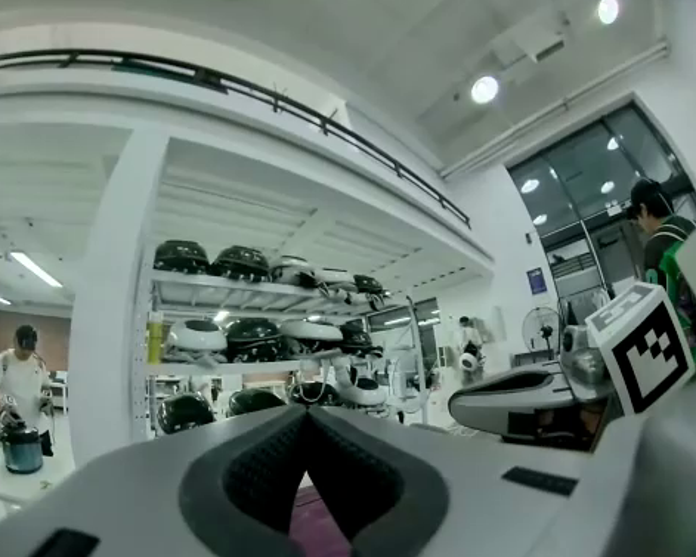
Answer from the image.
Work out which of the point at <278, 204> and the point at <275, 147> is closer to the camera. the point at <275, 147>
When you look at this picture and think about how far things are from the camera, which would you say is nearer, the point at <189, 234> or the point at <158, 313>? the point at <158, 313>
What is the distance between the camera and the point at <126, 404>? 0.50 m
